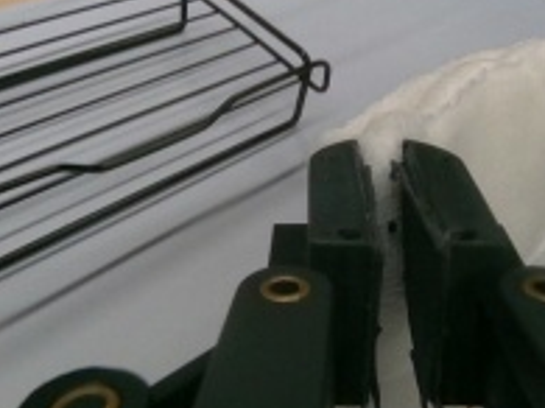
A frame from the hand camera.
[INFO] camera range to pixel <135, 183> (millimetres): 291
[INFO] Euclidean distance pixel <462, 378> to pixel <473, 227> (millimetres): 17
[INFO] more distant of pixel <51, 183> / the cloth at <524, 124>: pixel <51, 183>
